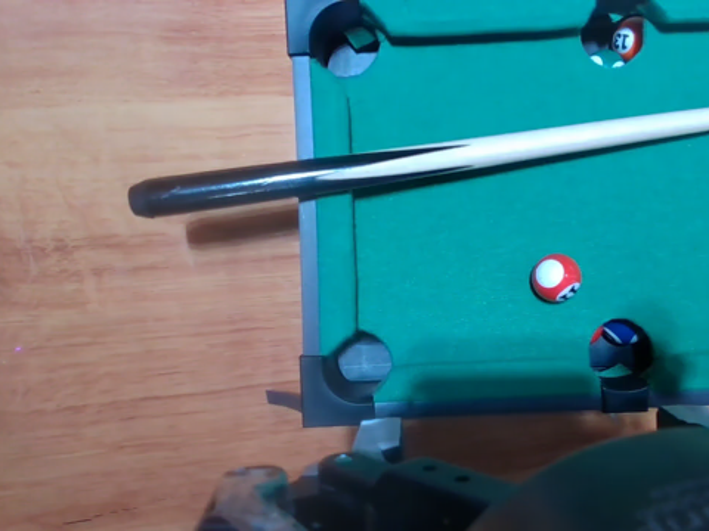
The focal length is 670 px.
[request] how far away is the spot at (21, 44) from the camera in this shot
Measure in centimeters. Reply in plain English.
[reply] The distance between the lens and the spot at (21, 44) is 43.8cm.
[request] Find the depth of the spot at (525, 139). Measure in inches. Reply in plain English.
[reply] In camera coordinates, the spot at (525, 139) has a depth of 13.5in.
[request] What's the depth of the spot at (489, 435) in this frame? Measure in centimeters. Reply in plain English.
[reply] Seen from the camera, the spot at (489, 435) lies at a depth of 40.8cm.
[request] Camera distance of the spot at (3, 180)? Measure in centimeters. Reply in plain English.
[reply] The distance from the camera to the spot at (3, 180) is 44.1cm.
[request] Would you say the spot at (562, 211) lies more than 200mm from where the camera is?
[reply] yes
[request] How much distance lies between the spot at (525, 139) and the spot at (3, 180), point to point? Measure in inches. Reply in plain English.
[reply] The distance separating the spot at (525, 139) and the spot at (3, 180) is roughly 12.7in.
